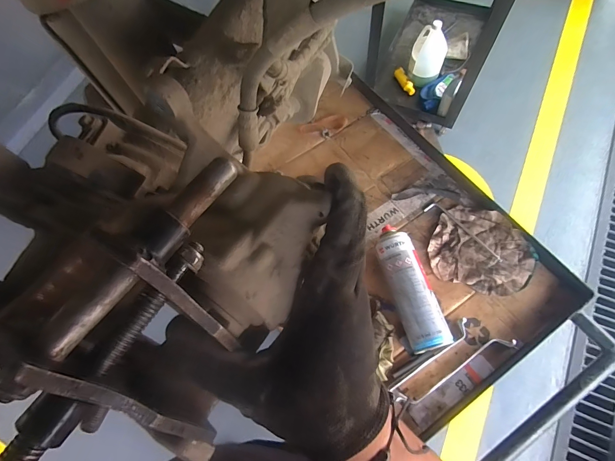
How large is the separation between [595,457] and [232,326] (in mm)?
1499

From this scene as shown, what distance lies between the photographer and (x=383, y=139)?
73.3cm

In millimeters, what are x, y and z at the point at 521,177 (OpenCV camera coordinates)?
(1028, -256, 1612)

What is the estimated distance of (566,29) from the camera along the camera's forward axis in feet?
5.850

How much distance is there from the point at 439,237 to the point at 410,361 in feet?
0.759

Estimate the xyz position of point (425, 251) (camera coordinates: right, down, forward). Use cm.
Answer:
(22.1, 4.0, 62.7)

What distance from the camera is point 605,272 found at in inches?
54.90

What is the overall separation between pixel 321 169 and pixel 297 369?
0.578 meters

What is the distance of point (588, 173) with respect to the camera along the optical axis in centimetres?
149.4

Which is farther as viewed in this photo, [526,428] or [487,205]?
[487,205]

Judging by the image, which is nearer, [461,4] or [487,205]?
[487,205]

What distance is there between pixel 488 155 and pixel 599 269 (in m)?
0.653

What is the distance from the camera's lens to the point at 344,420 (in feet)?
0.597

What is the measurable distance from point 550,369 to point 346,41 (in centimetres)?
144.7

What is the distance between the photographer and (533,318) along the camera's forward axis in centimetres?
55.4

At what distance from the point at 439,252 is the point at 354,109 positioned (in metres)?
0.380

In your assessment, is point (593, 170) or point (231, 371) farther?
point (593, 170)

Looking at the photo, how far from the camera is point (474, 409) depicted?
1.210 m

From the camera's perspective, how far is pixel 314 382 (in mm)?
170

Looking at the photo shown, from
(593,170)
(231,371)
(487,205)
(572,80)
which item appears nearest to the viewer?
(231,371)

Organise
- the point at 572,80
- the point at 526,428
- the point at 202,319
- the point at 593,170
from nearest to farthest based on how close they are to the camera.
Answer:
1. the point at 202,319
2. the point at 526,428
3. the point at 593,170
4. the point at 572,80

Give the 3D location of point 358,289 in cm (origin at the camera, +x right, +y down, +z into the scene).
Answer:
(2.8, 3.2, 18.3)

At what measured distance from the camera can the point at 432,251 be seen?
626 mm
